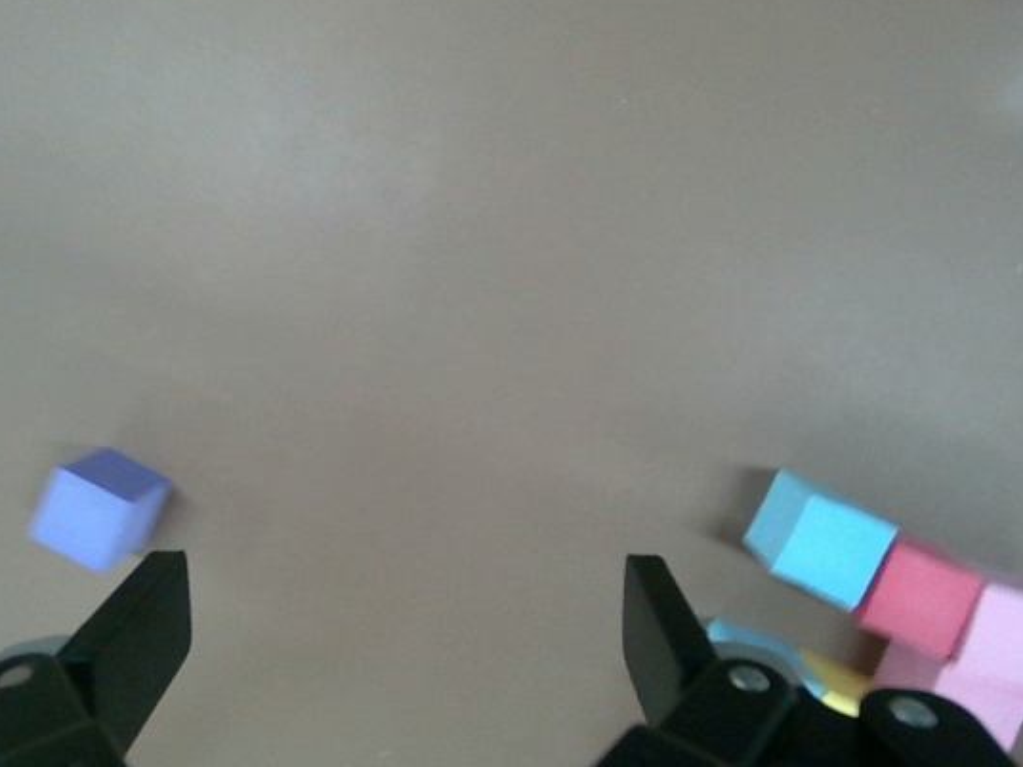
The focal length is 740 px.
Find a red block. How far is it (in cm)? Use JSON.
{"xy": [918, 603], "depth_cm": 47.5}
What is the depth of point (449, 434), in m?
0.56
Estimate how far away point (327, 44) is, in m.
0.55
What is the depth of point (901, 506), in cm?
53.7
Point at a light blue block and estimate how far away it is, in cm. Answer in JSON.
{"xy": [737, 642], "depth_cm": 52.8}
